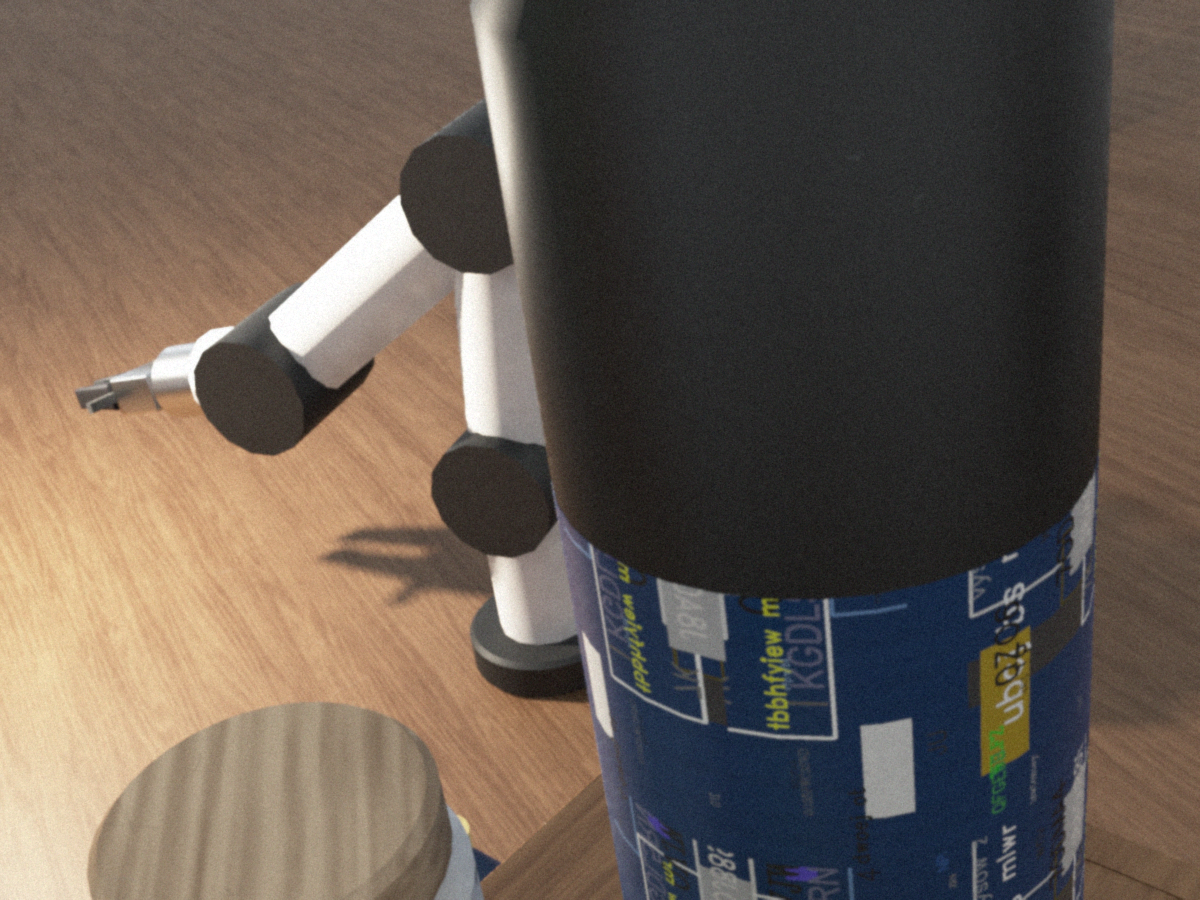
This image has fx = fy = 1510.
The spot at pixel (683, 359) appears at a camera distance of 19.7 centimetres.
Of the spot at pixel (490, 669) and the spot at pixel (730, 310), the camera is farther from the spot at pixel (490, 669).
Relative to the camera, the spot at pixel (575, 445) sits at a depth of 22.2 centimetres.
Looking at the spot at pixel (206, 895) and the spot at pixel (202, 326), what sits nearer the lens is the spot at pixel (206, 895).
